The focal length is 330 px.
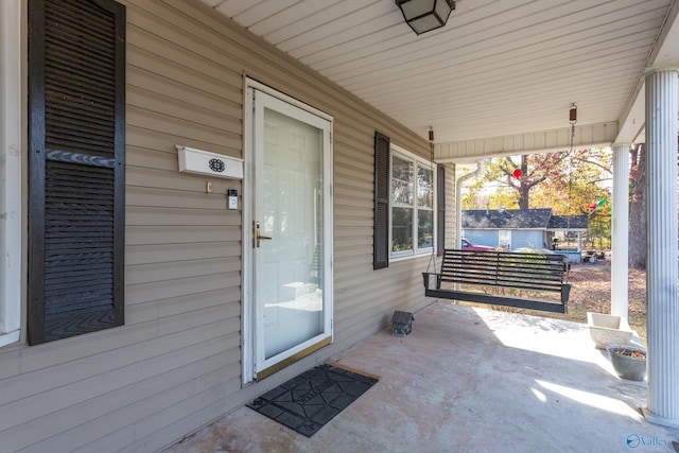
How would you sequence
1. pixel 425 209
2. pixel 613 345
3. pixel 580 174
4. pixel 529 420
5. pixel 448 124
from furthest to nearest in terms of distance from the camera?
pixel 580 174
pixel 425 209
pixel 448 124
pixel 613 345
pixel 529 420

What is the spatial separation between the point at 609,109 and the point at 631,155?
1059 centimetres

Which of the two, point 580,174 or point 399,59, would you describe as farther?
point 580,174

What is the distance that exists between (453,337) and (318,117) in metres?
2.91

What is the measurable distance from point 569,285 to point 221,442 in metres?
3.32

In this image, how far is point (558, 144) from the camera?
473cm

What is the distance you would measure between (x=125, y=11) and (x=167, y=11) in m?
0.26

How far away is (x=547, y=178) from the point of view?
46.9 feet

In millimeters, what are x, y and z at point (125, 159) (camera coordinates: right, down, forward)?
(-1115, -349, 1743)

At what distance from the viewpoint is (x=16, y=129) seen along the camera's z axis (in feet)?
4.51

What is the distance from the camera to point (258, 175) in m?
2.48

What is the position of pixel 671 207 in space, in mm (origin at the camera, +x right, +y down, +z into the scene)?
(2290, -132, 2309)

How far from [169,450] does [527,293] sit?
6681 millimetres

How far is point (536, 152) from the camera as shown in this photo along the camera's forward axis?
5066mm

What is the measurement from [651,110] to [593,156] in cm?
1358

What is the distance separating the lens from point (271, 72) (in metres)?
2.62

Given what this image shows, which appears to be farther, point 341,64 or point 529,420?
point 341,64

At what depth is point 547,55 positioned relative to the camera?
2.65 metres

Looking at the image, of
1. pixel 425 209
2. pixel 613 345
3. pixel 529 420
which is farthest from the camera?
pixel 425 209

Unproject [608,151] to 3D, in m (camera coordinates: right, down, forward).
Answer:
(10.51, -2.94, 13.06)

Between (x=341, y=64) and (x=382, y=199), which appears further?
(x=382, y=199)

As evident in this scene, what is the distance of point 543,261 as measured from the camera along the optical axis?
13.6ft

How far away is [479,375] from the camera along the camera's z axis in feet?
9.70
